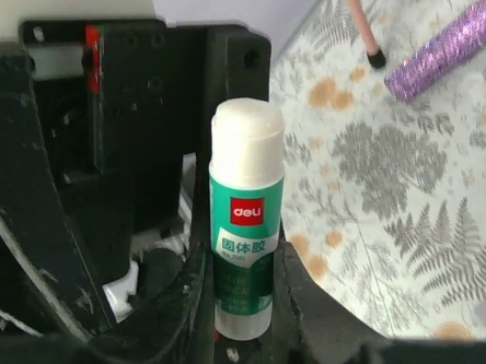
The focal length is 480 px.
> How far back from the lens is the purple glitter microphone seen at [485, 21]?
Roughly 472 mm.
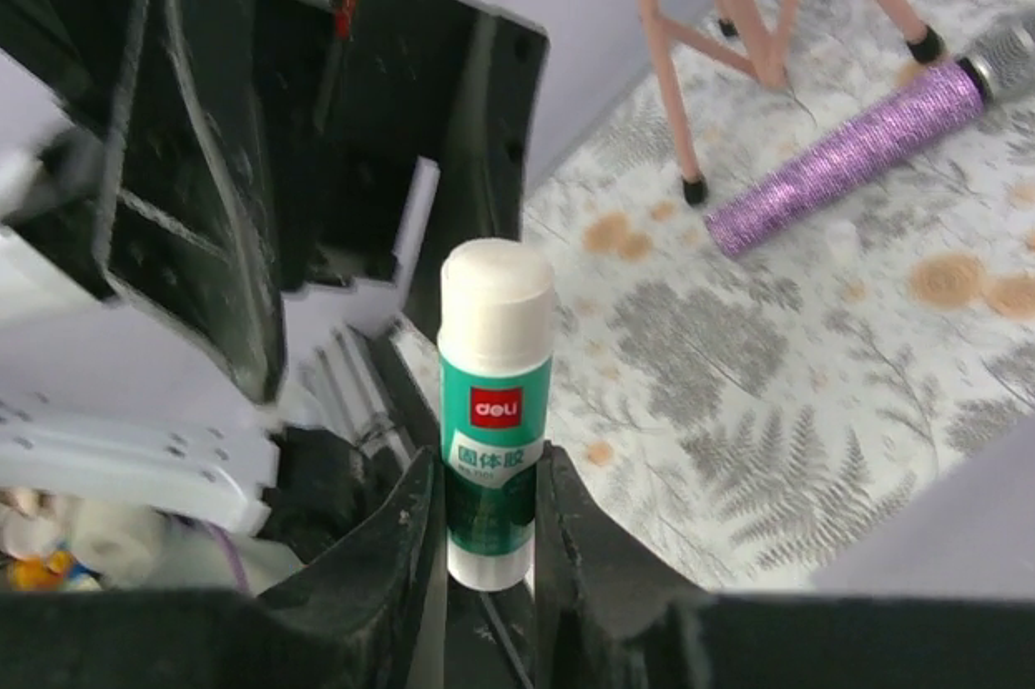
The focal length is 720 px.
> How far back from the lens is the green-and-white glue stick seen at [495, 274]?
Roughly 107 mm.
